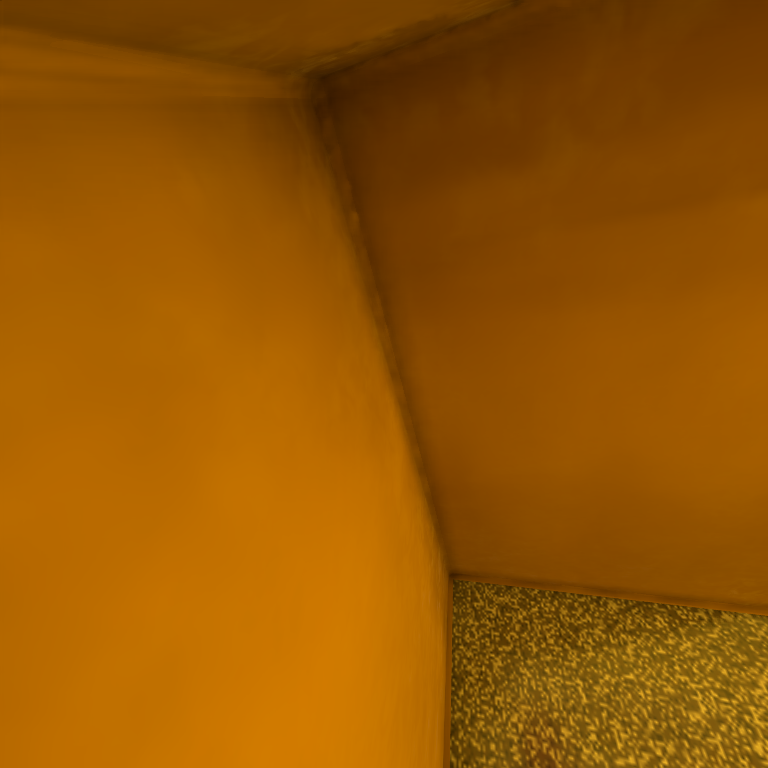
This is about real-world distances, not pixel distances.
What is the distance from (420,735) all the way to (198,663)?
0.506 metres

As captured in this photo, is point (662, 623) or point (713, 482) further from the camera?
point (662, 623)

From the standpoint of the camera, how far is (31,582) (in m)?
0.077

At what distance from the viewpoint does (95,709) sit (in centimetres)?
8.7

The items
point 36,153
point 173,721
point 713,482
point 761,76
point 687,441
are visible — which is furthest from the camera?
point 713,482

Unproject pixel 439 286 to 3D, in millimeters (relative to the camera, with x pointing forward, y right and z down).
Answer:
(320, 56, -99)

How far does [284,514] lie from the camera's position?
174mm

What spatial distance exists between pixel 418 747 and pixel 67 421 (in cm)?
59.3

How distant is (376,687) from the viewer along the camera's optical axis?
28.8cm

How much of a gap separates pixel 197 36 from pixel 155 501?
0.157 metres

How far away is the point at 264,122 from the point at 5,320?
0.169 meters

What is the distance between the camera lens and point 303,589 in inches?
7.35

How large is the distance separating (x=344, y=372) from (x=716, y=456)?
486 millimetres

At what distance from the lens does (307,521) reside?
0.195 m

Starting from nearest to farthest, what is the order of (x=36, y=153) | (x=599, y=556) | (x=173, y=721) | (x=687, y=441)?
(x=36, y=153) → (x=173, y=721) → (x=687, y=441) → (x=599, y=556)

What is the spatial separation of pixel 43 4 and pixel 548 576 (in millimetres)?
949

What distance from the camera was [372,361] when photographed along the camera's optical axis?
1.096 ft

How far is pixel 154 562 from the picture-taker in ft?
0.344

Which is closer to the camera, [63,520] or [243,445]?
[63,520]

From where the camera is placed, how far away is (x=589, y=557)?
2.063ft

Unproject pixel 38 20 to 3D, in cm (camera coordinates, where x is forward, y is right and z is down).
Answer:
(7.4, -8.1, -8.5)

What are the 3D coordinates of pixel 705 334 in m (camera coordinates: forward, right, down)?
(0.304, 0.309, -0.048)

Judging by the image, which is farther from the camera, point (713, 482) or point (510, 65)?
point (713, 482)
